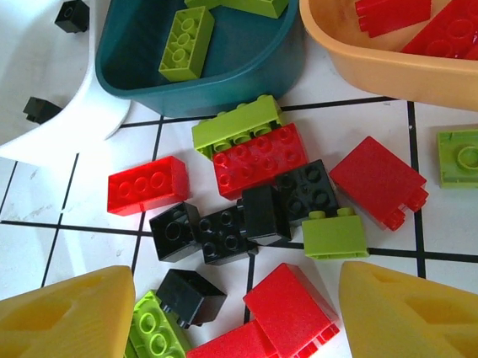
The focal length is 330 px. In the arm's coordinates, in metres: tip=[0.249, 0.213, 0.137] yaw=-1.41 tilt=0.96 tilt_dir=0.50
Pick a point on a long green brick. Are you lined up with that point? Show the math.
Long green brick: at (256, 118)
Where the gripper would land, going straight down: (315, 293)
Offset right in the picture ~ -0.024 m
Offset up in the picture ~ 0.109 m
Picture right, in the arm's axes = (cos(yaw), sin(yaw)) = (cos(-1.41), sin(-1.41)) = (0.160, -0.987)
Picture up, in the arm's axes = (-sin(yaw), cos(yaw)) = (0.987, 0.160)
Move = offset right * picture right + offset up * picture up = -0.024 * (0.160, -0.987) + 0.109 * (0.987, 0.160) = (0.104, 0.041) m
Target = tip + move = (0.249, 0.213) + (0.104, 0.041) = (0.353, 0.254) m
Distance to move = sqrt(0.104**2 + 0.041**2) = 0.112 m
Lined up (within 0.02 m)? 0.112 >= 0.02, so no
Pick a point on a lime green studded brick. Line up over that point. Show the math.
Lime green studded brick: at (187, 45)
Where the gripper would land, going straight down: (315, 293)
Offset right in the picture ~ -0.085 m
Offset up in the picture ~ 0.201 m
Picture right, in the arm's axes = (cos(yaw), sin(yaw)) = (cos(-1.41), sin(-1.41)) = (0.160, -0.987)
Picture up, in the arm's axes = (-sin(yaw), cos(yaw)) = (0.987, 0.160)
Move = offset right * picture right + offset up * picture up = -0.085 * (0.160, -0.987) + 0.201 * (0.987, 0.160) = (0.185, 0.116) m
Target = tip + move = (0.249, 0.213) + (0.185, 0.116) = (0.434, 0.329) m
Distance to move = sqrt(0.185**2 + 0.116**2) = 0.218 m
Lined up to begin with (within 0.02 m)? 0.218 >= 0.02, so no
